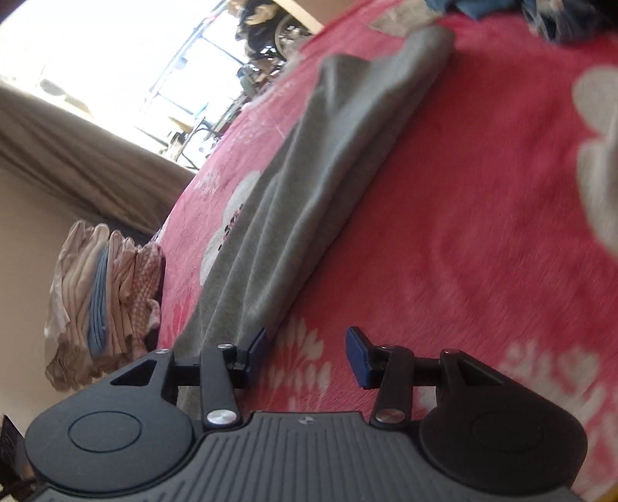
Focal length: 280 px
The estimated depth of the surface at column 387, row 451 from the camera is 4.6 cm.
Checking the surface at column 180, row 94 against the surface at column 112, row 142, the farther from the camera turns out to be the surface at column 180, row 94.
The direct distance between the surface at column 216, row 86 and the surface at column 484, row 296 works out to 328.7 cm.
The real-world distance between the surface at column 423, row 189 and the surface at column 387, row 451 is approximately 17.9 cm.
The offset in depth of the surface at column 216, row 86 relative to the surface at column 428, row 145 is 236.1 cm.
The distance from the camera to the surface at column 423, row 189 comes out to 18.7 cm.
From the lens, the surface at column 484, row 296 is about 13.0 cm away.
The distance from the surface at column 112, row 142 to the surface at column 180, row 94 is 169.6 cm.
